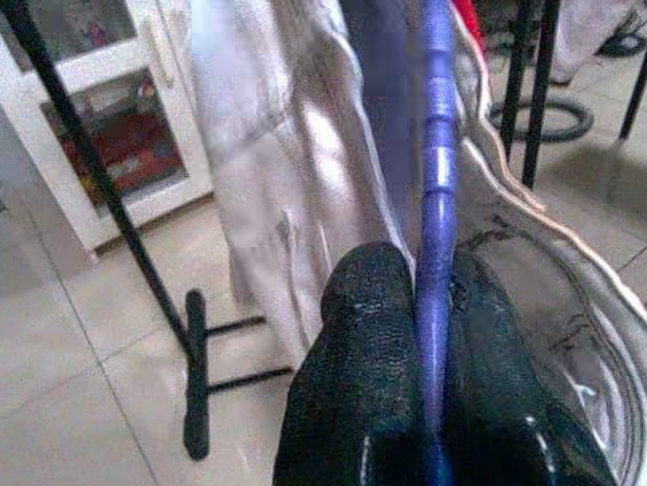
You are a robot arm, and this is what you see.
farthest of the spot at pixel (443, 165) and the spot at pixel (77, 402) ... the spot at pixel (77, 402)
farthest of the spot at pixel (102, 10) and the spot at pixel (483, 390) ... the spot at pixel (102, 10)
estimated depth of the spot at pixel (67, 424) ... 1008 millimetres
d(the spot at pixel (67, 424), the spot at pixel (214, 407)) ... 257 millimetres
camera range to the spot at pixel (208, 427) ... 963 millimetres
